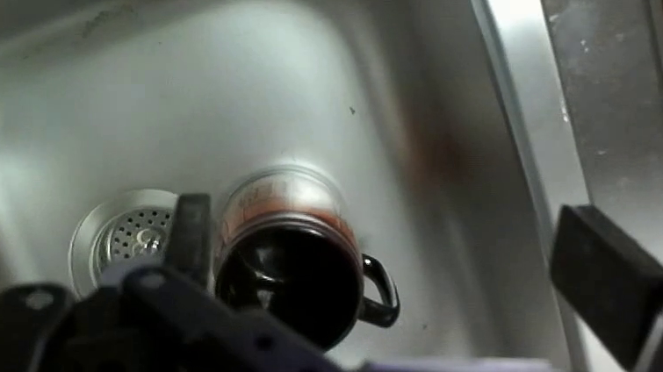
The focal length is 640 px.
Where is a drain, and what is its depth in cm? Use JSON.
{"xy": [124, 228], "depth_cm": 49.5}
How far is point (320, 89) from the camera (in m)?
0.465
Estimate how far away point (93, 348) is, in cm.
11.1
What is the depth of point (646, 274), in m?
0.125
